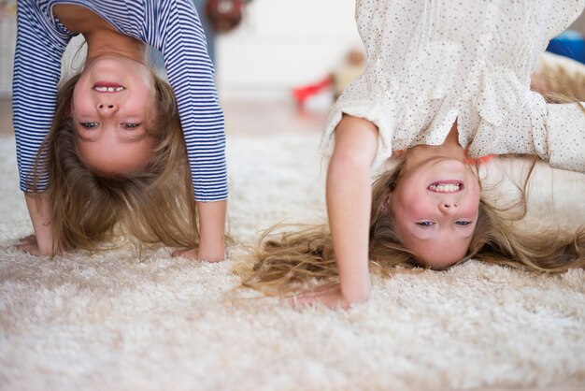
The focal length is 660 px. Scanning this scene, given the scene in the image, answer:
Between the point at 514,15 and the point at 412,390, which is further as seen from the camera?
the point at 514,15

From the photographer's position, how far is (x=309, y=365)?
2.47ft

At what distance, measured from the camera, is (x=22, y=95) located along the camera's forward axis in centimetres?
127

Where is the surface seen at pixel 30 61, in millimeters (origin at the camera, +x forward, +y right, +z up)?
(1277, -510, 261)

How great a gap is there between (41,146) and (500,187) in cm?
95

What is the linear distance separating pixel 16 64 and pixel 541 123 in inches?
39.7

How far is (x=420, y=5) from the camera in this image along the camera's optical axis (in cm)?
114

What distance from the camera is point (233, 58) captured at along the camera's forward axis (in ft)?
16.1

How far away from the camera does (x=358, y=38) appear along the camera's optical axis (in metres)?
5.02

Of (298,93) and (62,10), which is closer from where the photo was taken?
(62,10)

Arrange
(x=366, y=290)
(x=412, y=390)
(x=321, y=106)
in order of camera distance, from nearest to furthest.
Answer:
(x=412, y=390) → (x=366, y=290) → (x=321, y=106)

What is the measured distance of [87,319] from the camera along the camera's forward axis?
900mm

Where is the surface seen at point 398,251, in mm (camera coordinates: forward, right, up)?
(1182, 191, -100)

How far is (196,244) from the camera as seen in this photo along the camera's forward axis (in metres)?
1.31

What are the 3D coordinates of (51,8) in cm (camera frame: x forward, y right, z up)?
(128, -47, 36)

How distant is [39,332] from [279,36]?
4363mm

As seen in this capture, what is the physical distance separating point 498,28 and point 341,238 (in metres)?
0.50

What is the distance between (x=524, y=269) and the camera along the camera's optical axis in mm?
1171

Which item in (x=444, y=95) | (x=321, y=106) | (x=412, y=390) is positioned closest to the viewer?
(x=412, y=390)

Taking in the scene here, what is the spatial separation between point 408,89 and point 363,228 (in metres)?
0.29

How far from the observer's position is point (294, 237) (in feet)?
4.40

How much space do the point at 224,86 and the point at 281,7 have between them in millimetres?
737
